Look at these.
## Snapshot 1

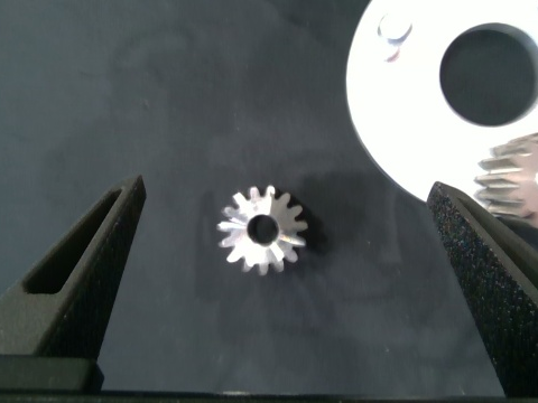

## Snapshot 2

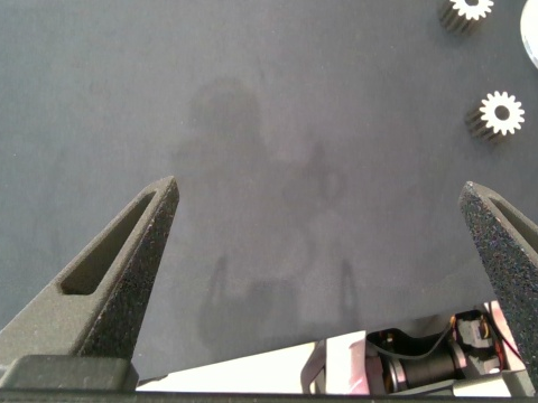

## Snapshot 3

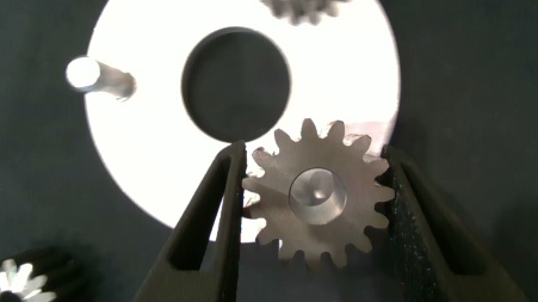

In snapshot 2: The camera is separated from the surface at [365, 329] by 30.9 cm.
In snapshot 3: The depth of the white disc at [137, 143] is 17.6 cm.
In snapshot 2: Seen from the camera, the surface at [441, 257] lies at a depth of 31.9 cm.
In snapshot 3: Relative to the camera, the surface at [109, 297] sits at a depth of 18.3 cm.
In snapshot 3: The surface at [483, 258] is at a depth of 7.7 cm.
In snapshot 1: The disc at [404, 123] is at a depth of 18.4 cm.
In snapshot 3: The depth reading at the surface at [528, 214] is 16.3 cm.
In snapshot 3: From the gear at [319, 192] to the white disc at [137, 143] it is 9.8 cm.
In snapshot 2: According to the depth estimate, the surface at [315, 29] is 35.4 cm from the camera.
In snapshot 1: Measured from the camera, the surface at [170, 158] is 19.8 cm away.
